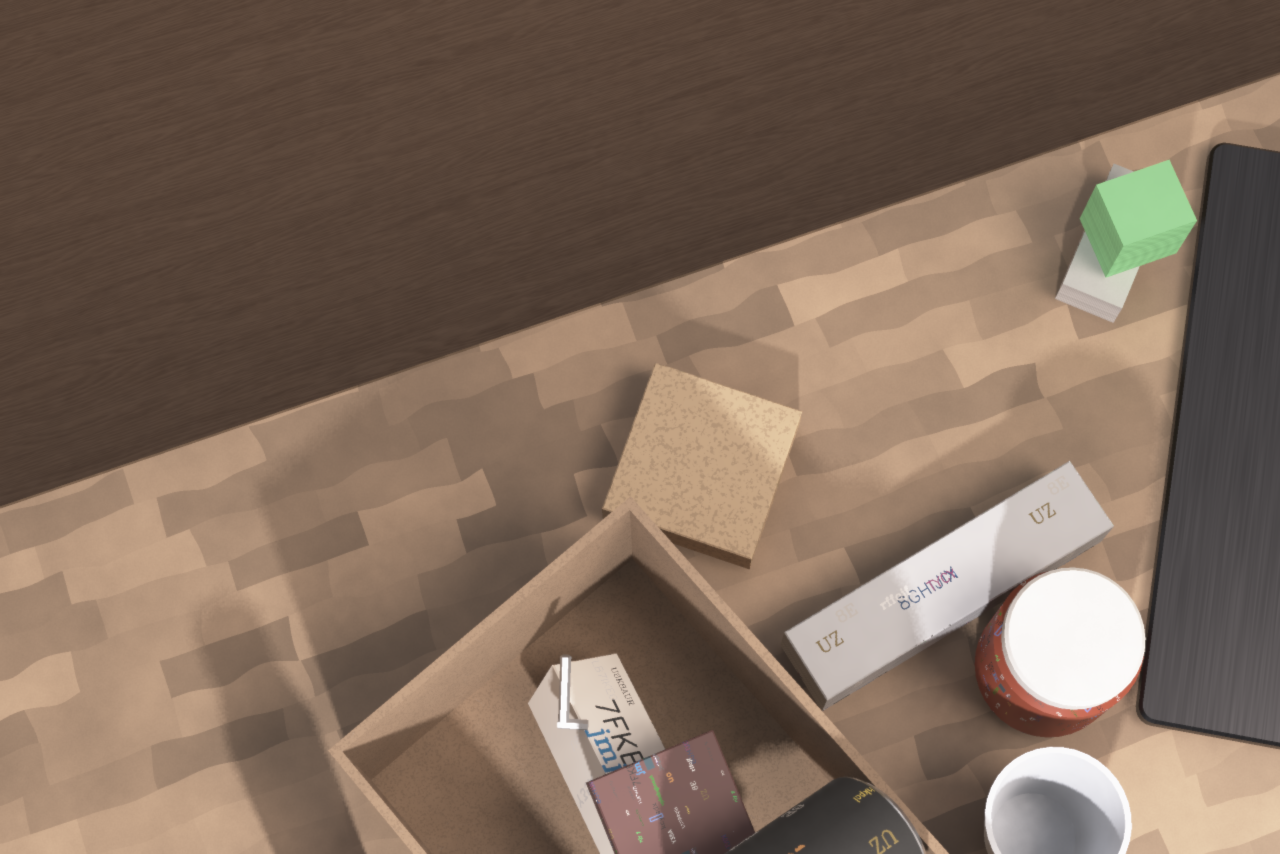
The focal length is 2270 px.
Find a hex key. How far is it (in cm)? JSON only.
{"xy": [565, 698], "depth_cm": 118.6}
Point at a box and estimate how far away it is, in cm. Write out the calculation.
Pixel: (704, 463)
Opposite edges: (627, 439), (776, 490)
Span in the image = √((776 - 627)² + (490 - 439)²) = 157 px
Actual span ≈ 8.8 cm
Depth = focal length · actual span / span in the image = 2270 · 8.8 / 157 = 127.2 cm
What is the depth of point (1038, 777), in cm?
121.1
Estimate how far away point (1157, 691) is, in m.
1.249
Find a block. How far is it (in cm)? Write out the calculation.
Pixel: (1137, 218)
Opposite edges: (1087, 236), (1187, 201)
Span in the image = √((1187 - 1087)² + (236 - 201)²) = 106 px
Actual span ≈ 6.2 cm
Depth = focal length · actual span / span in the image = 2270 · 6.2 / 106 = 132.8 cm
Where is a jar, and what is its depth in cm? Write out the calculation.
Pixel: (1060, 652)
Opposite edges: (1007, 599), (1113, 705)
Span in the image = √((1113 - 1007)² + (705 - 599)²) = 150 px
Actual span ≈ 7.6 cm
Depth = focal length · actual span / span in the image = 2270 · 7.6 / 150 = 115.0 cm
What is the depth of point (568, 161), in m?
2.345
